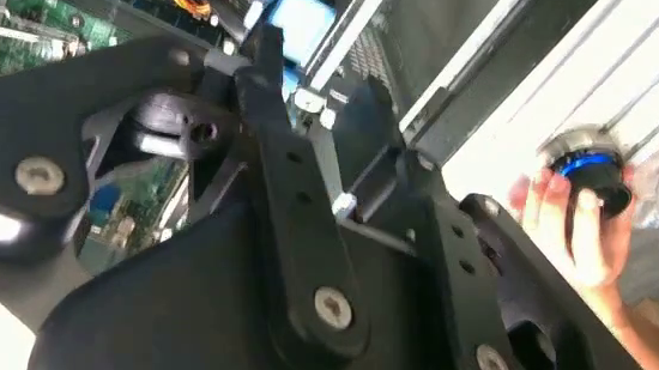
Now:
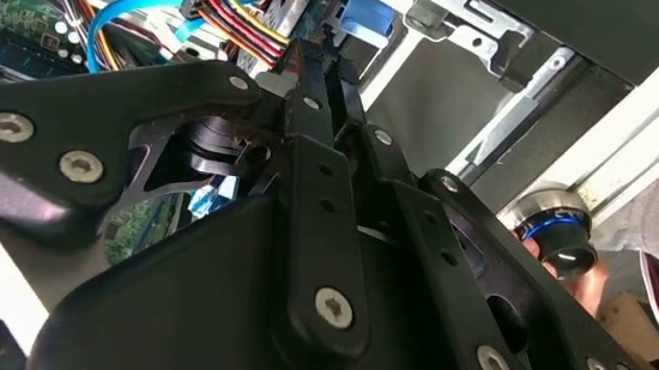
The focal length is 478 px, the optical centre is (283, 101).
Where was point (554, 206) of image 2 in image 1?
[584, 147]
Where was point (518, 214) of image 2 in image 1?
[548, 157]
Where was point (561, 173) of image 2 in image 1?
[592, 112]
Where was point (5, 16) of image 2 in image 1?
out of view
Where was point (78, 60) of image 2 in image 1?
out of view
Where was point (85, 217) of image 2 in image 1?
on the gripper
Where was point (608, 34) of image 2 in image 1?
out of view
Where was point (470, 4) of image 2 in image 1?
out of view
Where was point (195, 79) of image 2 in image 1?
on the gripper
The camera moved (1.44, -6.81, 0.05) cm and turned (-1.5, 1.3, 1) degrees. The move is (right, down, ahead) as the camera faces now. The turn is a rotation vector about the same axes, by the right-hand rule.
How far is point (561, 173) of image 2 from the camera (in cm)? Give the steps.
In image 1: (592, 112)
Lens distortion: small
With the camera's turn undone = (592, 112) rotated by (1.5, -1.3, -1) degrees = (577, 94)
Parallax in y = 94 - 173 = -79 px
Pixels from centre = 94 - 101 = -7 px
Depth = (focal length · move down - pixels from centre · move ahead) / parallax = (478 · (-6.81) - (-7) · 0.05) / (-79) = (-3255.18 - (-0.35)) / (-79) = -3254.83 / (-79) = 41.2 cm
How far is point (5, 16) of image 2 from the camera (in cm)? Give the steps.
In image 1: out of view, so can't triangulate
Depth ≈ 31.0 cm
